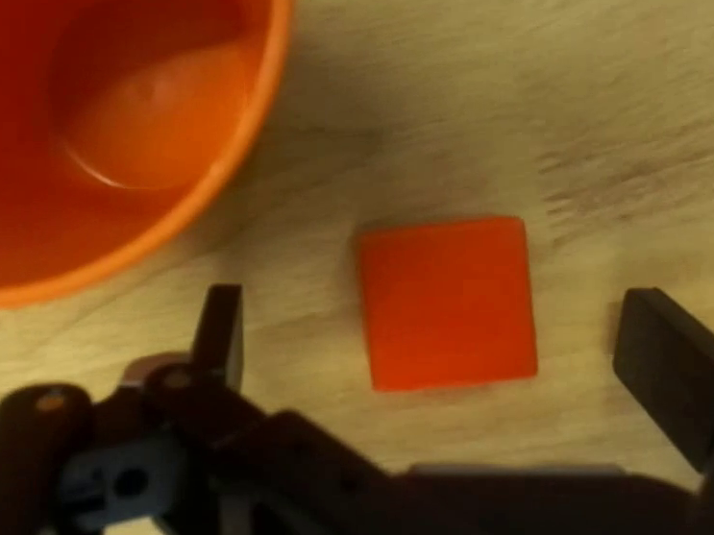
Question: How wide is the red cubic block, for grasping purposes?
Answer: 34 millimetres

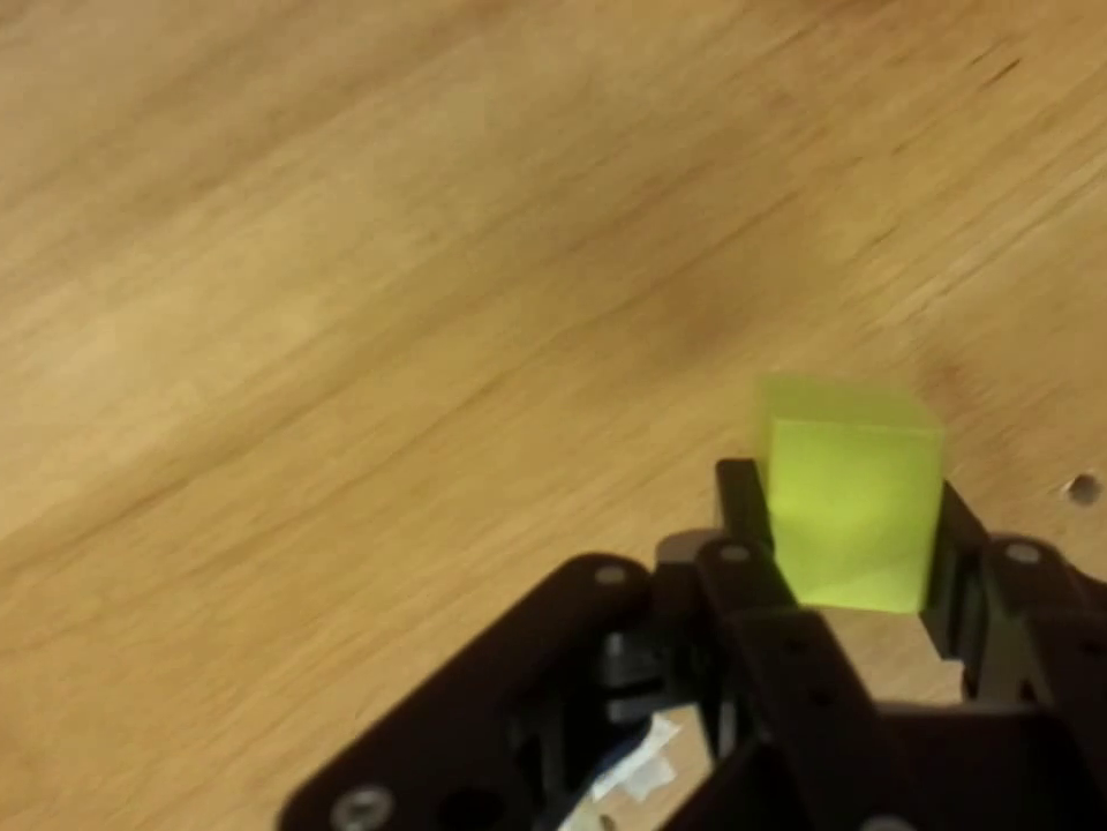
Question: How wide is the yellow-green block, for grasping purposes?
Answer: 30 millimetres

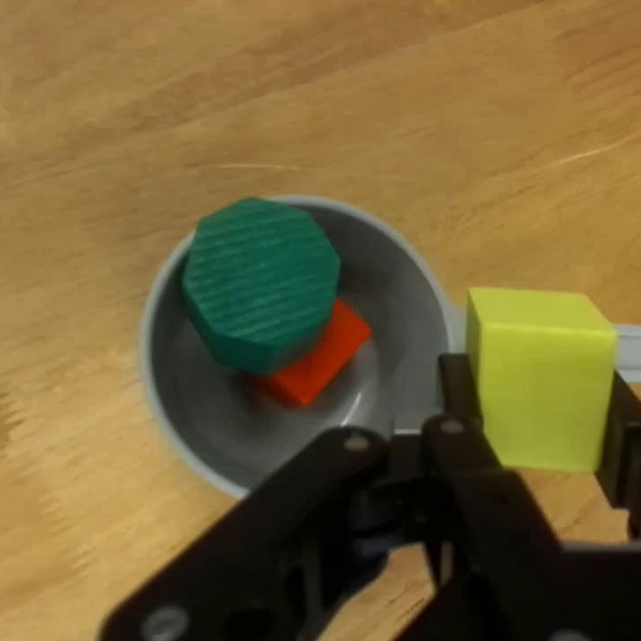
Question: How wide is the yellow block at (544, 392), for grasping purposes?
Answer: 30 millimetres

